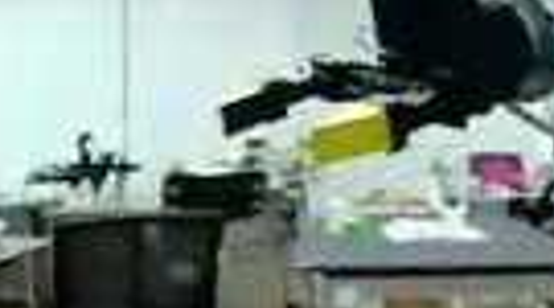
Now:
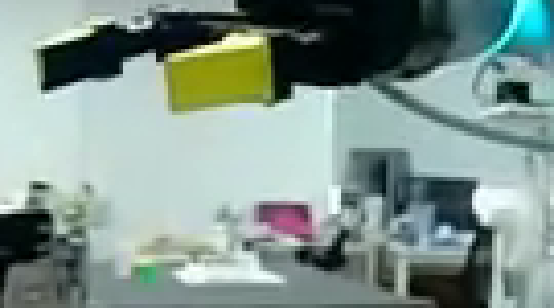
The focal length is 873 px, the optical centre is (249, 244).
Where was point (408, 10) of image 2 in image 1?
[518, 52]
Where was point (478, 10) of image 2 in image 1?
out of view
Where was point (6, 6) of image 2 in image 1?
out of view
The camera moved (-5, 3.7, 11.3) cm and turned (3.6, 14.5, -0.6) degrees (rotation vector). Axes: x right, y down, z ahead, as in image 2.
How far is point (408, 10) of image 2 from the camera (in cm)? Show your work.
Match in image 1: (518, 52)
Lens distortion: too large to triangulate
Depth ≈ 43.4 cm
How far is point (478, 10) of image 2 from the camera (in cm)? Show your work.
Match in image 1: out of view, so can't triangulate
Depth ≈ 46.8 cm
